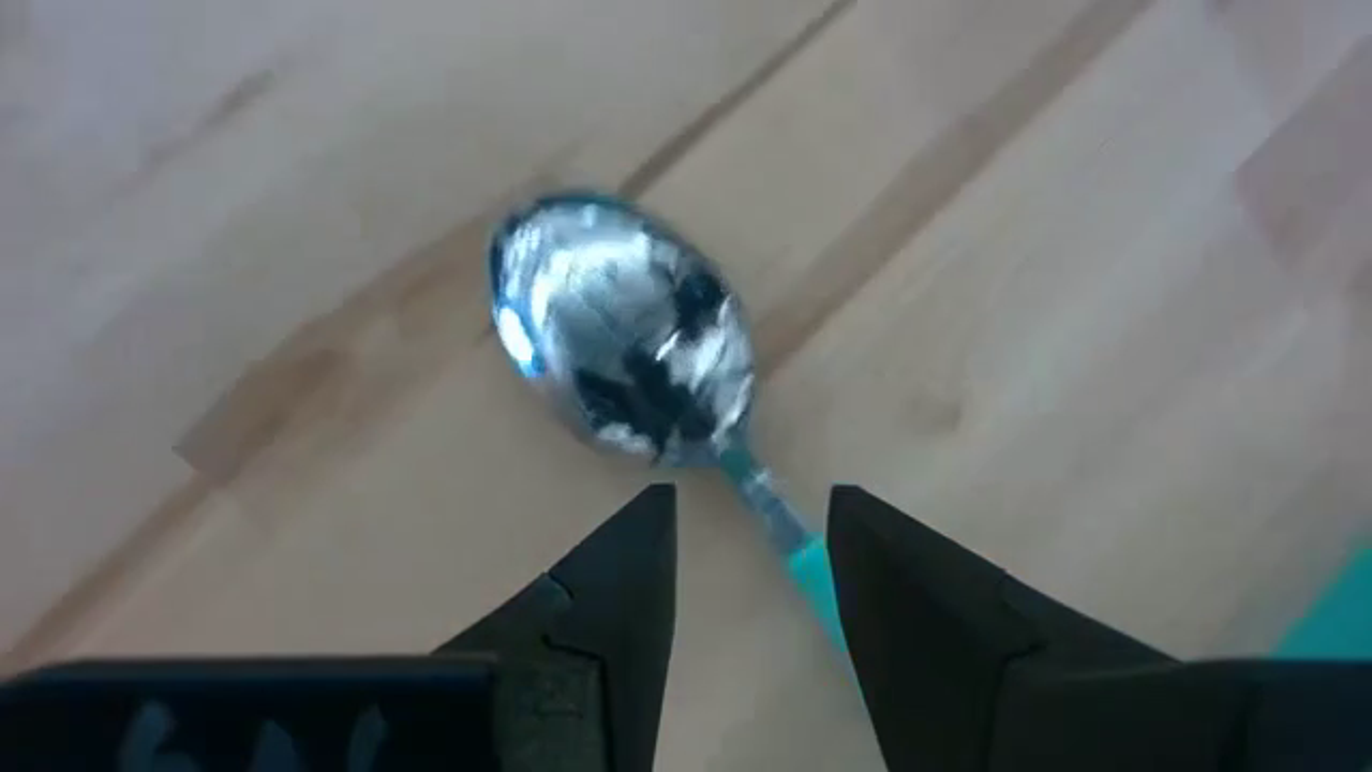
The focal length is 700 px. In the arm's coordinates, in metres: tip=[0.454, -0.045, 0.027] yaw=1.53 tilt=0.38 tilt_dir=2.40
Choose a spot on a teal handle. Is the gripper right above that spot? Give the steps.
Teal handle: at (807, 565)
Spot straight below the gripper: (705, 479)
Gap right in the picture ≈ 0.020 m
Gap up in the picture ≈ -0.017 m
Picture right, in the arm's axes = (cos(yaw), sin(yaw)) = (cos(1.53), sin(1.53)) = (0.041, 0.999)
Picture up, in the arm's axes = (-sin(yaw), cos(yaw)) = (-0.999, 0.041)
Move = gap right × picture right + gap up × picture up = 0.020 × (0.041, 0.999) + (-0.017) × (-0.999, 0.041) = (0.018, 0.019) m
Goal = tip + move = (0.454, -0.045) + (0.018, 0.019) = (0.472, -0.026) m
Length of the move = √(0.018² + 0.019²) = 0.026 m
Lined up (within 0.02 m)? 0.026 ≥ 0.02, so no
